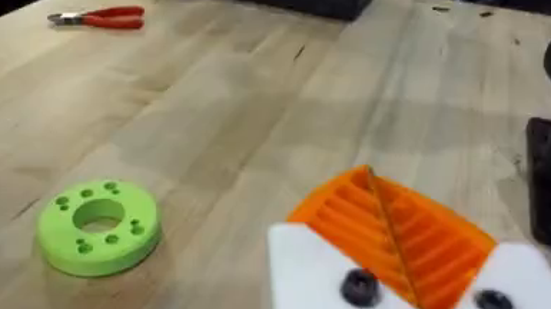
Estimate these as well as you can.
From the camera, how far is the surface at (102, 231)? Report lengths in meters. 0.388 m from the camera.
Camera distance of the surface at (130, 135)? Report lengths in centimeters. Roughly 50.2 cm.
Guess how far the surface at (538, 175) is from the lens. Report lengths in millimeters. Close to 474 mm.
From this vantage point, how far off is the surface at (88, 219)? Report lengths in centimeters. 39.0 cm or so.
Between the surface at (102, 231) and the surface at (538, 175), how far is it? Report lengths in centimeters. Roughly 37.5 cm.
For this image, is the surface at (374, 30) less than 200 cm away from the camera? Yep
